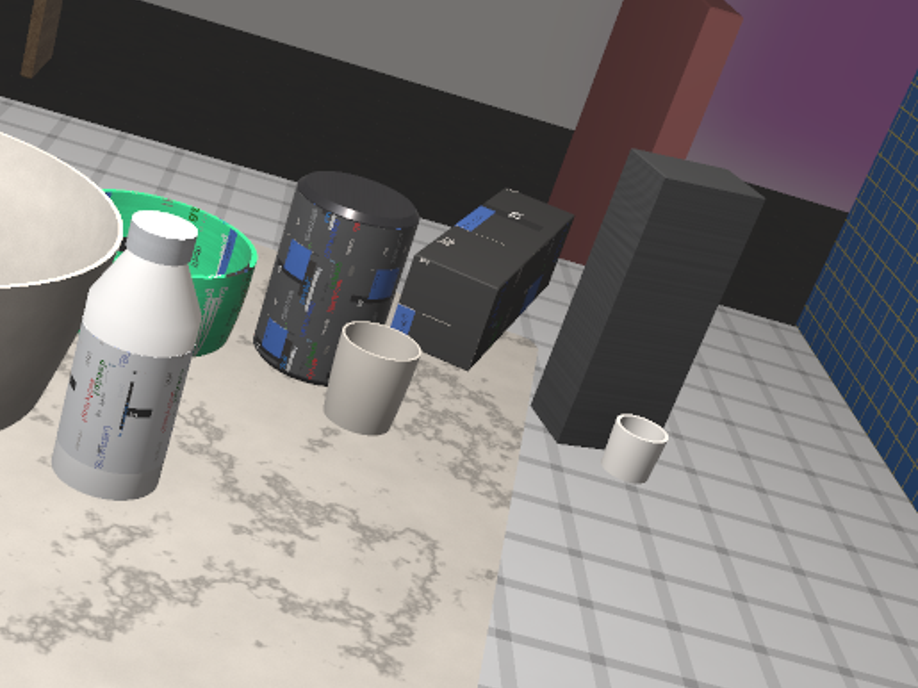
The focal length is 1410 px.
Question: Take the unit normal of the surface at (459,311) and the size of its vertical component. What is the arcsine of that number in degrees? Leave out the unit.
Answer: 0

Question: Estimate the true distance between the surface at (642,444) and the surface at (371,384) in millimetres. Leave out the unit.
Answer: 172

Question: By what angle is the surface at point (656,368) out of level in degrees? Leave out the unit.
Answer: 90

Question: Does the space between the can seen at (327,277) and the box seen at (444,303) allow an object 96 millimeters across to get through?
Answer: no

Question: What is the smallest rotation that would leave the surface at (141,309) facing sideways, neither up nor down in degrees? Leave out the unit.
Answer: 27

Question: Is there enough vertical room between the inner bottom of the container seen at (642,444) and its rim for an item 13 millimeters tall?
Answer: yes

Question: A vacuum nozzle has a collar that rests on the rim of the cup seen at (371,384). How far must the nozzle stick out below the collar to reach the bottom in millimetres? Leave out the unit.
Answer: 47

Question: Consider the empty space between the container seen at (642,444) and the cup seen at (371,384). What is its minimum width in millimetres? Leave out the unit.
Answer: 132

